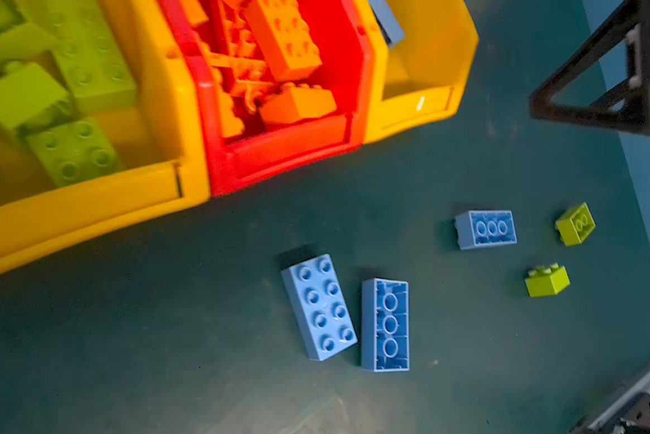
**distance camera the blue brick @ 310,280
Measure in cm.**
25.7 centimetres from the camera.

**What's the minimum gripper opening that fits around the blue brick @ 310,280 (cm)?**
It's about 3.5 centimetres across.

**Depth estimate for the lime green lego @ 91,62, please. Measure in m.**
Depth: 0.203 metres.

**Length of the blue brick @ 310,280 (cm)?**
I'd put the blue brick @ 310,280 at 6.2 centimetres.

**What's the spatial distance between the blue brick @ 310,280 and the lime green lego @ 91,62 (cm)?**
About 17.0 centimetres apart.

